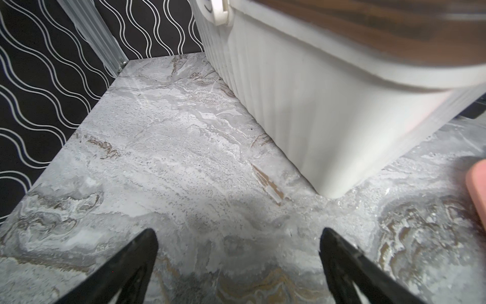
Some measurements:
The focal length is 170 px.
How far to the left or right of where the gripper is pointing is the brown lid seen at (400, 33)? Right: 0.05 m.
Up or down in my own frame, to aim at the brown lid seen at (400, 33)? Up.
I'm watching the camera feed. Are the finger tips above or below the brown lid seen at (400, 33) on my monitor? Below.
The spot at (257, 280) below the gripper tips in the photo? Yes.
